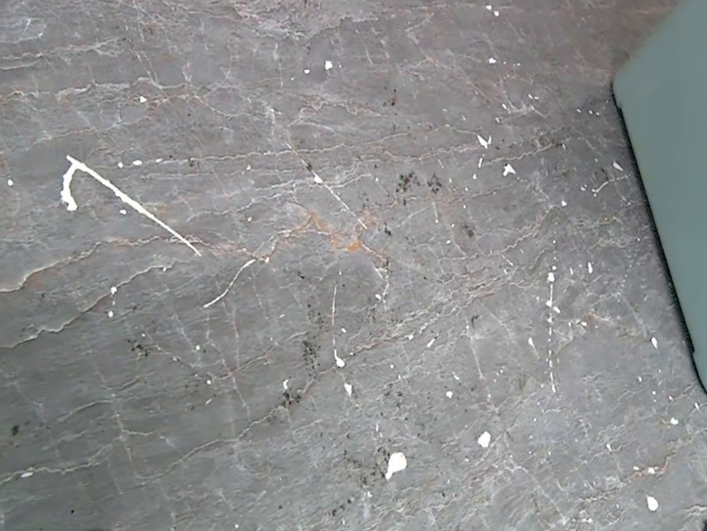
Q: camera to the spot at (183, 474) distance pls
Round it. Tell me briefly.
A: Along the camera's viewing axis, the spot at (183, 474) is 25 cm out.
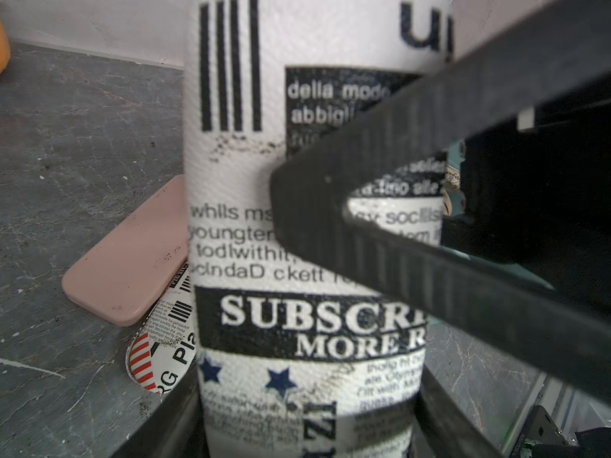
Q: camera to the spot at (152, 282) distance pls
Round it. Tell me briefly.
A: Along the camera's viewing axis, the spot at (152, 282) is 25 cm out.
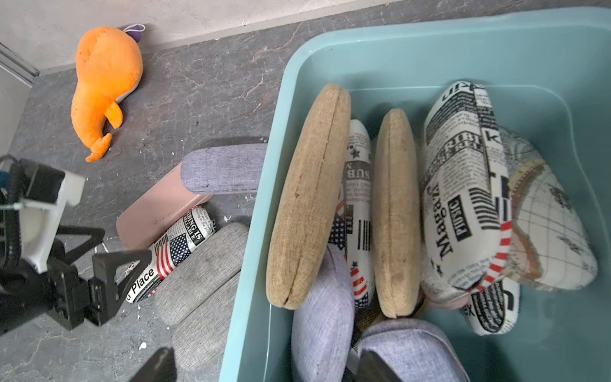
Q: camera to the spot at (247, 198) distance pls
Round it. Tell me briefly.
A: Along the camera's viewing axis, the spot at (247, 198) is 40 cm out.
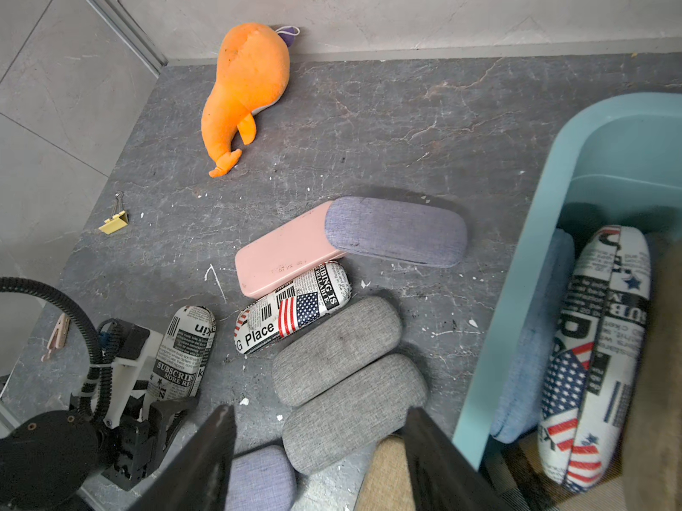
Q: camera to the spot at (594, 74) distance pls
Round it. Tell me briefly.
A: Along the camera's viewing axis, the spot at (594, 74) is 36 cm out.
